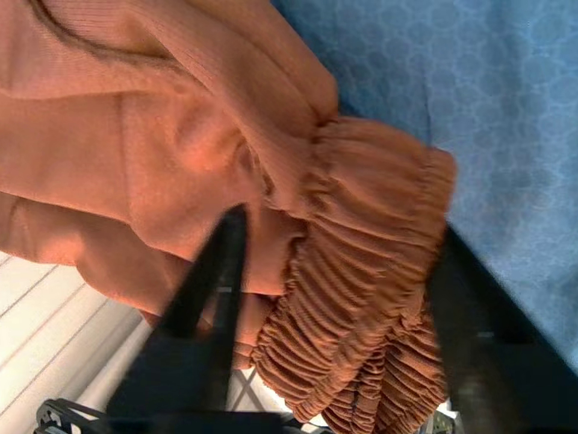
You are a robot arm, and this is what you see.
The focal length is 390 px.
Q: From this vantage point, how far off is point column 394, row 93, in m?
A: about 0.117 m
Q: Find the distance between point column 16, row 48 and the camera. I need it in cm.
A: about 12.2 cm
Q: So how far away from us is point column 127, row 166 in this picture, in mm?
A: about 142 mm
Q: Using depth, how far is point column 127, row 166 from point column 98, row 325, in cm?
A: about 148.4 cm
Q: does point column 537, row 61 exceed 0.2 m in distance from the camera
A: no
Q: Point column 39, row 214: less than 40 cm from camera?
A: yes
